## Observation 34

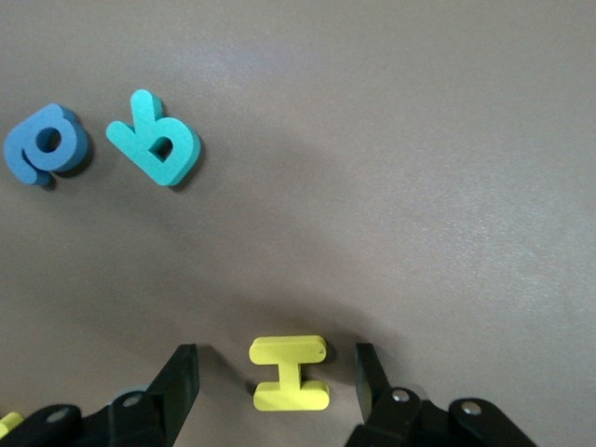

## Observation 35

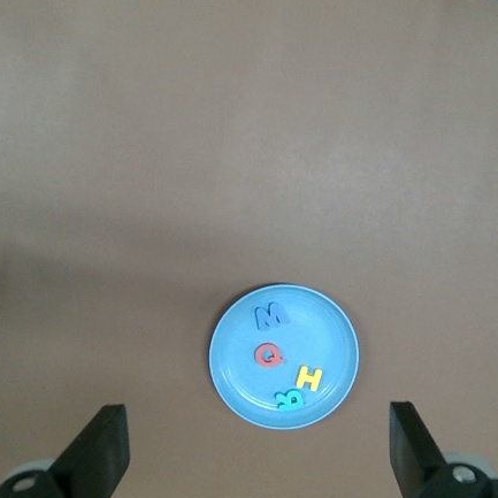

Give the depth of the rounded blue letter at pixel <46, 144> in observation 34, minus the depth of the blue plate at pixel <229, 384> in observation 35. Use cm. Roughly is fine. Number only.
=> -45
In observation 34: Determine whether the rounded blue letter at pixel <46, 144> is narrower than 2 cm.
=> no
